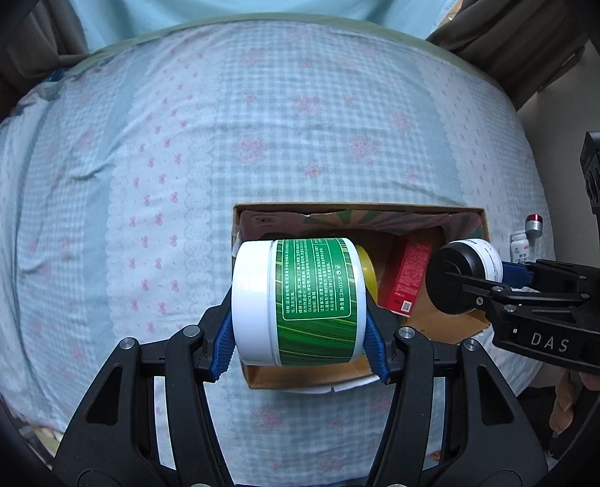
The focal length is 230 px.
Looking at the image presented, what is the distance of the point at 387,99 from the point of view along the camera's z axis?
34.4cm

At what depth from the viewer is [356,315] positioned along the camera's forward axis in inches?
3.09

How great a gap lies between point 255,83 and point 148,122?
0.187 meters

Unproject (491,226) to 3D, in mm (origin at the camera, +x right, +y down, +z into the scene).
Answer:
(371, -6, 338)

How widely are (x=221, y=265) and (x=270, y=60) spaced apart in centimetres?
35.1

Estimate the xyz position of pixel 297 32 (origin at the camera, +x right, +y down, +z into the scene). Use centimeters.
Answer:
(-0.8, -40.5, 34.4)

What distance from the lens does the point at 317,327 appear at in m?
0.077

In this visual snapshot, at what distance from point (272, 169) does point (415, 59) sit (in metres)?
0.442

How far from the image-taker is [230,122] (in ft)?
0.984

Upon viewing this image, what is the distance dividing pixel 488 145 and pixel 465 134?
0.267 feet

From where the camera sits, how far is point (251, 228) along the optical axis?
22.7 centimetres

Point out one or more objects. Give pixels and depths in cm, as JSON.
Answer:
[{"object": "open cardboard box", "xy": [359, 206], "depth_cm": 20.8}, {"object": "green-labelled jar", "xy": [314, 299], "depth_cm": 7.8}]

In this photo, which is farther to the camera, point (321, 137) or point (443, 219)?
point (321, 137)

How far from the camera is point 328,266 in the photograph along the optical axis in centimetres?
8.6

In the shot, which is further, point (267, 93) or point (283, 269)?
point (267, 93)

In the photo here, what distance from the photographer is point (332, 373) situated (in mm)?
186

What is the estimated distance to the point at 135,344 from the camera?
5.7 cm

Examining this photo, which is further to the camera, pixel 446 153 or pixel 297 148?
pixel 446 153
